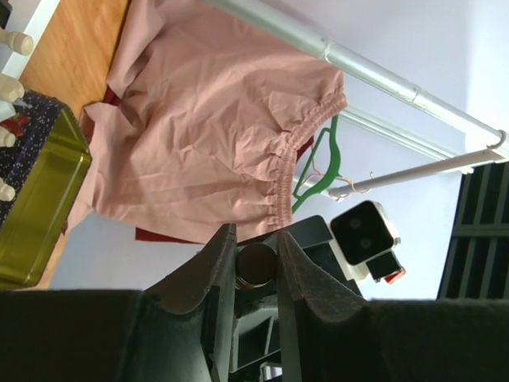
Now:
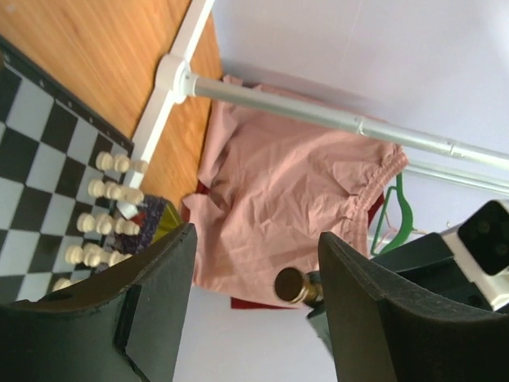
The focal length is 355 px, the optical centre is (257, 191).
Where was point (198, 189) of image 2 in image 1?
[106, 98]
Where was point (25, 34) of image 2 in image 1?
out of view
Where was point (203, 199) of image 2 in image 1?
[112, 111]
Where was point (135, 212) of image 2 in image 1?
[11, 114]
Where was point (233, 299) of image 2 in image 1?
[138, 230]
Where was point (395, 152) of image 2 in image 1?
[336, 91]
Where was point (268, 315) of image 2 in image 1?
[176, 248]
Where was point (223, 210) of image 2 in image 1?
[136, 127]
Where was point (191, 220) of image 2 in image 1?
[96, 135]
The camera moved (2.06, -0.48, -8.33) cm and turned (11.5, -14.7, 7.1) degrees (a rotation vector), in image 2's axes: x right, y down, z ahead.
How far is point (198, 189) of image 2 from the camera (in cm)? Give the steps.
In image 1: (106, 98)
Lens distortion: small
Without the rotation = (106, 98) rotated by (-11.5, 14.7, -7.1) degrees = (202, 187)
Parallax in x = 202 - 198 = 4 px, too small to triangulate
Depth by eye ≈ 74.8 cm
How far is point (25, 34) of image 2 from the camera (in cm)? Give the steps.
In image 1: out of view, so can't triangulate
Depth by eye ≈ 23.2 cm
